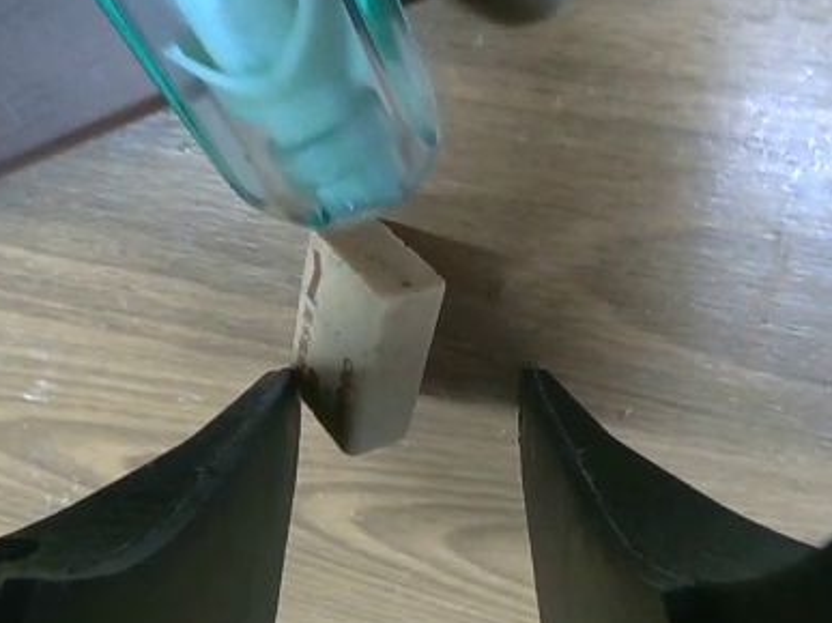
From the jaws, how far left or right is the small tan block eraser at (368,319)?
left 0.5 centimeters
